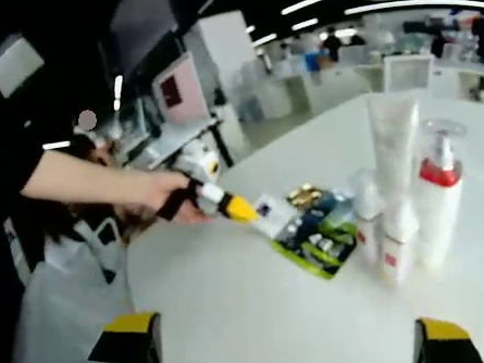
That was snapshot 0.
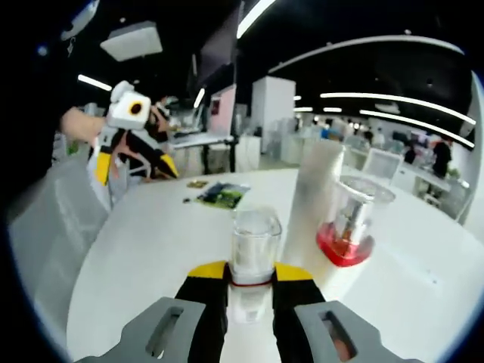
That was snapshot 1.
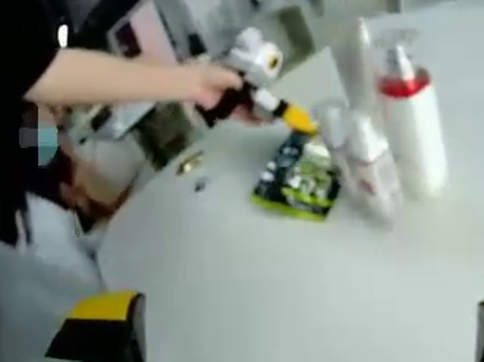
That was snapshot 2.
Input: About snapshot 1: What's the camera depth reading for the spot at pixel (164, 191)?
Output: Somewhere near 45.8cm.
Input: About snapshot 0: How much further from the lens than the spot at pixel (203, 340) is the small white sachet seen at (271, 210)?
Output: 17.3cm behind.
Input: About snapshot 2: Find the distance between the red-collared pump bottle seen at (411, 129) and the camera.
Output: Looks like 23.2cm.
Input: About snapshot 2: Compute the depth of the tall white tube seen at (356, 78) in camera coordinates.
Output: I'd say 26.1cm.
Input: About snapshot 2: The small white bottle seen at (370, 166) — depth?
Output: The small white bottle seen at (370, 166) sits about 24.1cm away.
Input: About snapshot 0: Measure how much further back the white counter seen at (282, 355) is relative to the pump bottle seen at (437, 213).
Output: 3.6cm, approximately.
